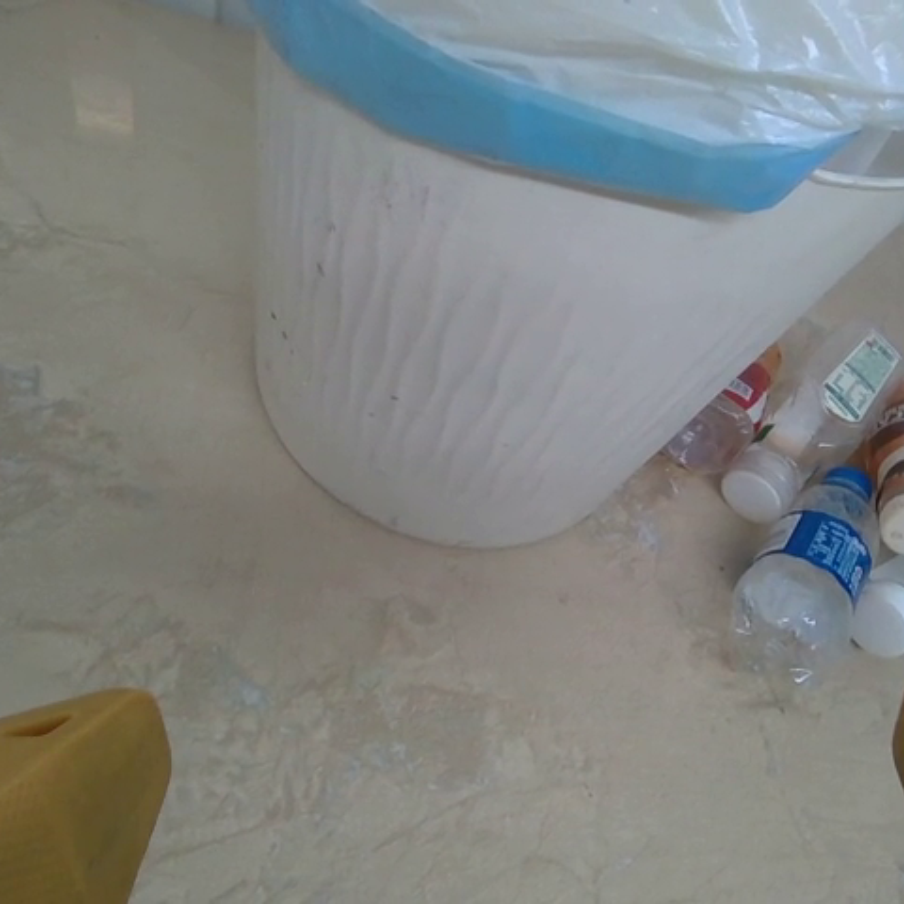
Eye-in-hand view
Which vertical direction in the frame gets the bin at (490, 338) over to the blue-capped bottle?
a: up
b: down
b
The blue-capped bottle is fixed in place; which horizontal direction should the bin at (490, 338) be shifted to reach it?
a: right
b: left
a
I need to know whether the blue-capped bottle is narrow enough for fingers that open to 3 cm. Is it?
a: No
b: Yes
a
